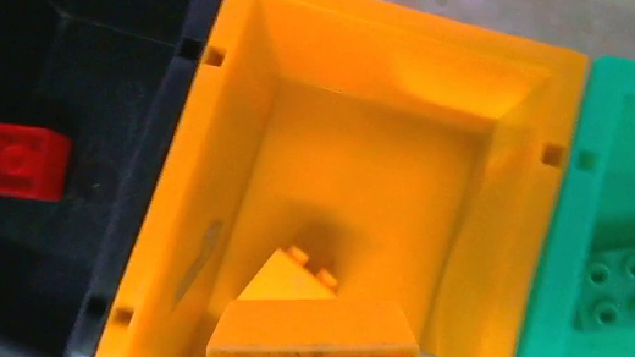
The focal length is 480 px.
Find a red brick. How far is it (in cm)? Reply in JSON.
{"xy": [20, 160], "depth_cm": 21.5}
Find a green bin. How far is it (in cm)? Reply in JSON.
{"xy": [569, 251], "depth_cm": 14.2}
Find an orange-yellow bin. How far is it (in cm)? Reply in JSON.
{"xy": [362, 104], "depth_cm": 22.5}
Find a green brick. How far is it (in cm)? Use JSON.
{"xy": [630, 287], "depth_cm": 19.2}
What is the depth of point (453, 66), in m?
0.17
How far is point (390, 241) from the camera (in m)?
0.22
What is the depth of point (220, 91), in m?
0.16
